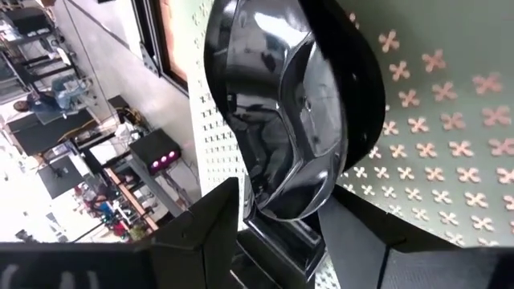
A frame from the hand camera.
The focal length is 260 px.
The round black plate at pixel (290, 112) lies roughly 3.5 centimeters from the fingertips.
